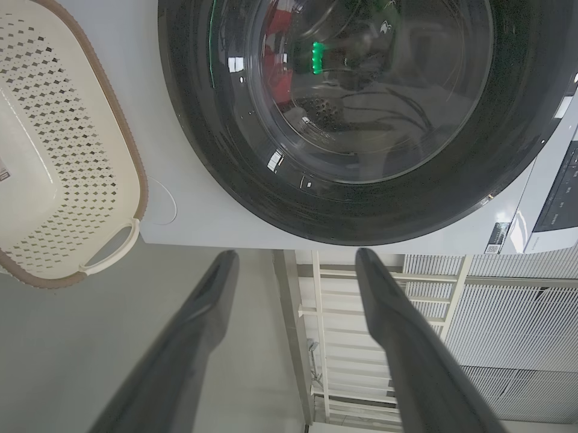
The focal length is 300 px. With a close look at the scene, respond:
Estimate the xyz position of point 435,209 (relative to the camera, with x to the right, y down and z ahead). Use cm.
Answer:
(21.2, -0.9, 41.8)

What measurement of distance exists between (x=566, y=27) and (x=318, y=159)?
0.324 metres

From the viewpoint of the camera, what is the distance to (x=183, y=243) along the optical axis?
61.7 cm

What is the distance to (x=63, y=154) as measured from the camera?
463 mm

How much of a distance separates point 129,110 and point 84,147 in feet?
0.293

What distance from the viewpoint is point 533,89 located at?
1.065 ft

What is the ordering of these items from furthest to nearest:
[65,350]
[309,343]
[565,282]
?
[309,343]
[565,282]
[65,350]

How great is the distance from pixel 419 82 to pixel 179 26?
0.323 metres

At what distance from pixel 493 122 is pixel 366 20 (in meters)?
0.224

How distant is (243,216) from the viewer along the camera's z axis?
55.0 centimetres

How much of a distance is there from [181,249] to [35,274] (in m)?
0.482

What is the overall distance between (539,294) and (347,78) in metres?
2.022

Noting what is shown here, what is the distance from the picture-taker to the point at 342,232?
0.465 metres

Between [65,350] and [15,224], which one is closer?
[15,224]

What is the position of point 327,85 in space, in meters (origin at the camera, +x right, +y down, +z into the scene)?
(0.062, -0.207, 0.471)

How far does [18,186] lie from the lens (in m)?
0.421

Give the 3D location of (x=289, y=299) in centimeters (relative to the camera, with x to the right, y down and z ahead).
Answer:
(0.7, 52.9, 183.8)

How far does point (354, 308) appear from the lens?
196.8cm

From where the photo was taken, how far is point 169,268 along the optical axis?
77.3cm

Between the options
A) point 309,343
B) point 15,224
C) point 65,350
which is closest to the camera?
point 15,224

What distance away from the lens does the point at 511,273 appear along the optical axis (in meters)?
1.655

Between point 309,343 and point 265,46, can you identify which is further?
point 309,343

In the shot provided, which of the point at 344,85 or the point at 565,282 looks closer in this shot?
the point at 344,85
